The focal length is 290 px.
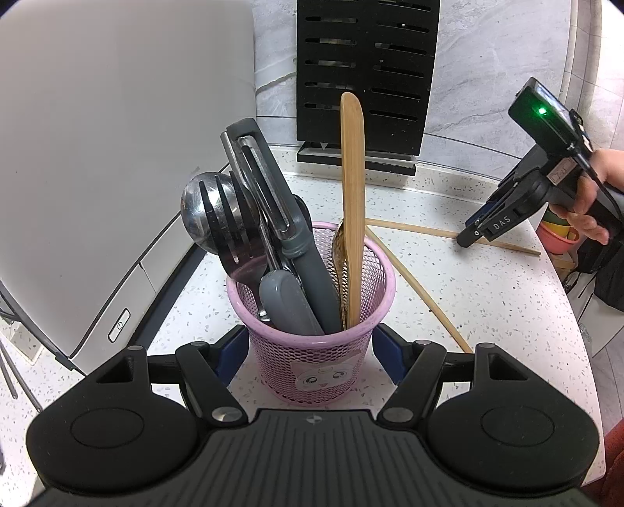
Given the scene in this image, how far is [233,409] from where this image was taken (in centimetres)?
6.2

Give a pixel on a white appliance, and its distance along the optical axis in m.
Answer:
(117,156), 0.152 m

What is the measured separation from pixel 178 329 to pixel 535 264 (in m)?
0.417

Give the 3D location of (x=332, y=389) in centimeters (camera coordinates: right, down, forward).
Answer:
(1.2, 8.0, 17.0)

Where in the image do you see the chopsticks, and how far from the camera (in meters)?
(413, 229), 0.336 meters

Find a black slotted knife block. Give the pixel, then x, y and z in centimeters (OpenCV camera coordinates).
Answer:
(363, 70), at (5.7, -21.8, 27.9)

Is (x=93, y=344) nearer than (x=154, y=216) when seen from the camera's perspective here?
Yes

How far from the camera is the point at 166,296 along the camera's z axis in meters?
0.249

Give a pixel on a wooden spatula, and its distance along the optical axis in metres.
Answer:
[353,195], 0.142 metres

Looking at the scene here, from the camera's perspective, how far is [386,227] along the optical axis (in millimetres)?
339

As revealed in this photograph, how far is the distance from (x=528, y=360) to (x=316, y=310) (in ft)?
0.701

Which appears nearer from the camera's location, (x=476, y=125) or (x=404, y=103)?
(x=404, y=103)

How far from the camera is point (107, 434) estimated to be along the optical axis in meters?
0.043

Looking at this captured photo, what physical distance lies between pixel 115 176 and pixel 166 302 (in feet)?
0.433

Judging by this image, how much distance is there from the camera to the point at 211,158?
282mm

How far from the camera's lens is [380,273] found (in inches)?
6.24

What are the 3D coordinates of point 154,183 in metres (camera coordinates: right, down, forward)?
(-0.126, -0.061, 0.200)

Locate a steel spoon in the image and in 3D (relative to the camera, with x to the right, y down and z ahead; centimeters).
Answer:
[199,211], at (-5.6, -2.4, 13.4)

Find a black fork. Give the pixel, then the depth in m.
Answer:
(234, 222), 0.134 m

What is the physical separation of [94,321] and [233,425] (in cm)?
16.3

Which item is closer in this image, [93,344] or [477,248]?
[93,344]

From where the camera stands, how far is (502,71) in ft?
0.869

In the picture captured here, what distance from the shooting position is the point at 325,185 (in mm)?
411
